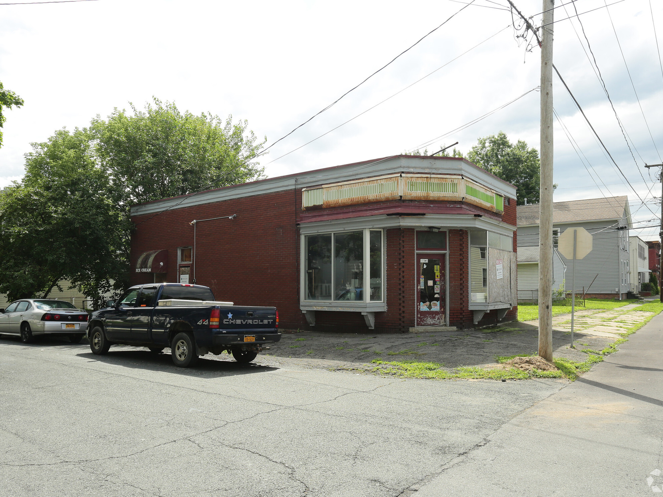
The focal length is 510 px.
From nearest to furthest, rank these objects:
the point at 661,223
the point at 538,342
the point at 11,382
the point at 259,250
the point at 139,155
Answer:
the point at 11,382, the point at 538,342, the point at 259,250, the point at 139,155, the point at 661,223

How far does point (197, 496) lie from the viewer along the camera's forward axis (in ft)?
13.0

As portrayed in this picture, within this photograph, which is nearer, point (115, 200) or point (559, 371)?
point (559, 371)

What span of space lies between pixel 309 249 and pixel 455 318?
531cm

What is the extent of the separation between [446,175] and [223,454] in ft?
39.8

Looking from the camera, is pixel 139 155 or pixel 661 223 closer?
pixel 139 155

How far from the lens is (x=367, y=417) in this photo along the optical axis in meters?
6.45

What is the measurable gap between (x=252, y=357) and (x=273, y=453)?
658 cm

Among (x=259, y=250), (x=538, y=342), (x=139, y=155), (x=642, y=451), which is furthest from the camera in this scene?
(x=139, y=155)

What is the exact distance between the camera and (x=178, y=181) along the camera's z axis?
28.3 meters

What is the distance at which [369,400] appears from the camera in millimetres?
7451

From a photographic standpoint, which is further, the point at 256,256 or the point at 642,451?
the point at 256,256

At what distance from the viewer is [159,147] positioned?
27701 millimetres

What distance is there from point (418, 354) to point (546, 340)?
280 cm

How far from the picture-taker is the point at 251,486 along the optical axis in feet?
13.7

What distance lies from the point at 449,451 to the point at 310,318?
473 inches

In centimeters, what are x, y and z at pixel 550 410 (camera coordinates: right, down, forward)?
(304, 225, 702)

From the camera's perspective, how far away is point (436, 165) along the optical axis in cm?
1568

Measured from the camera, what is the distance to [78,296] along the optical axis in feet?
110

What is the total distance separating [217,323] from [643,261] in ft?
224

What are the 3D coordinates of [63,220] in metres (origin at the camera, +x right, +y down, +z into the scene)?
(-10.58, -1.11, 20.02)

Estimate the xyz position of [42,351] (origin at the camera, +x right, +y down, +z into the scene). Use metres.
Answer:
(-7.79, 2.78, 13.68)

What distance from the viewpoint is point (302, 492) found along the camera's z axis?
4.06 meters
